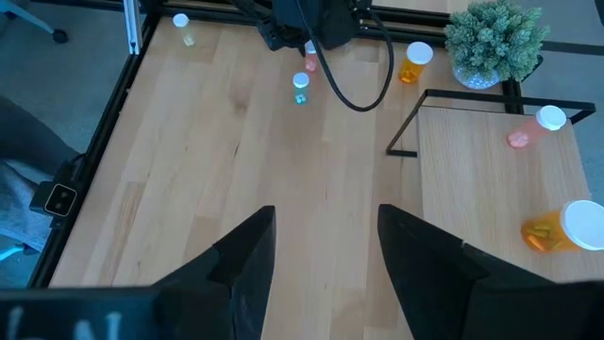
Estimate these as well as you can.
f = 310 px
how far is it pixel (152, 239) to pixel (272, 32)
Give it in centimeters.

37.1cm

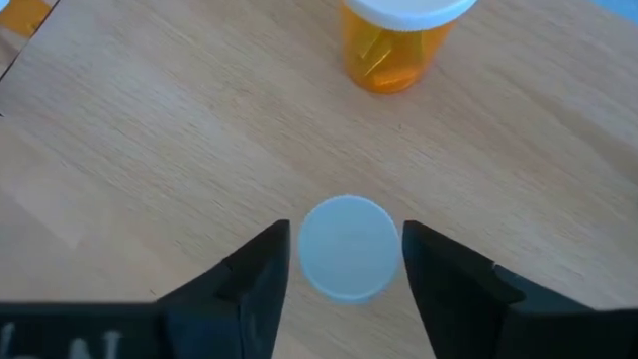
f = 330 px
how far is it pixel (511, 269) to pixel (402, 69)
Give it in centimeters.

9.1cm

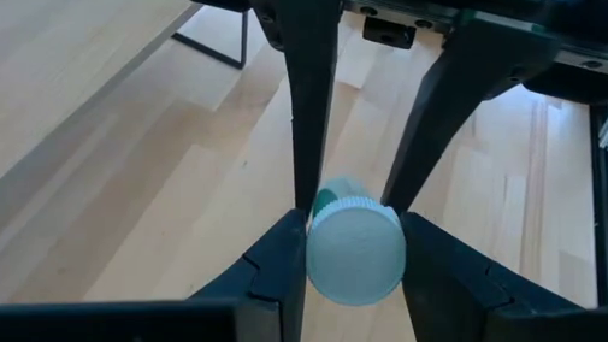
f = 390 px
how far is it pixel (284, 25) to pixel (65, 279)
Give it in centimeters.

32.1cm

